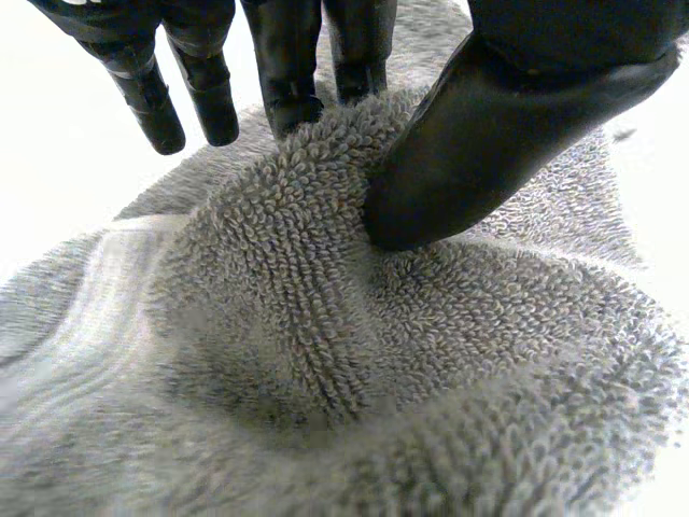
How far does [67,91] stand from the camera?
1.485ft

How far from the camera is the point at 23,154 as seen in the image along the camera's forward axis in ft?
1.263

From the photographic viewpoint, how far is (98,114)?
0.400 meters

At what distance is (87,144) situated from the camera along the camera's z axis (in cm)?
37.0

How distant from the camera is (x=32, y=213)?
32.0 cm
